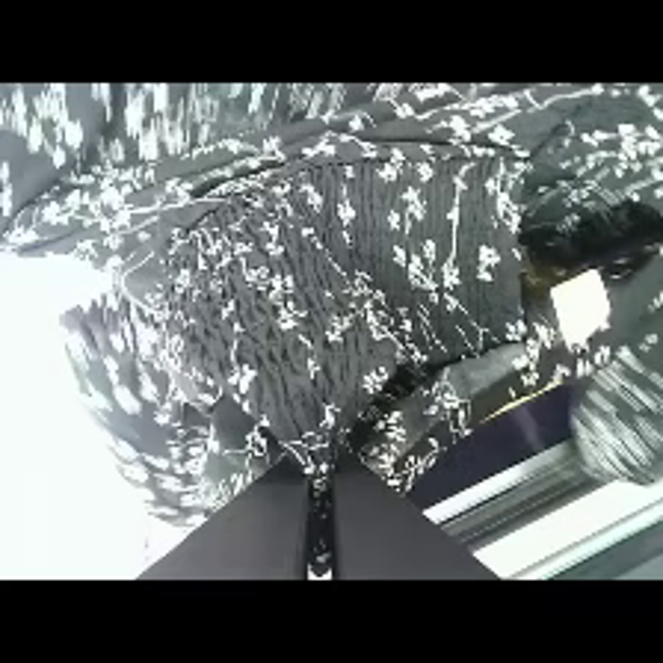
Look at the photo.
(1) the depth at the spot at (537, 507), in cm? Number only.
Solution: 48.2
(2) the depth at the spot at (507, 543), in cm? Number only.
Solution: 48.3
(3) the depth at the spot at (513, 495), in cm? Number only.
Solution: 47.6
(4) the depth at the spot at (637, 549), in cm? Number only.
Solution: 49.9
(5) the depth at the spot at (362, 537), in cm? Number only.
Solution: 12.0
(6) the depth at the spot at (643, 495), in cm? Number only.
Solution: 49.8
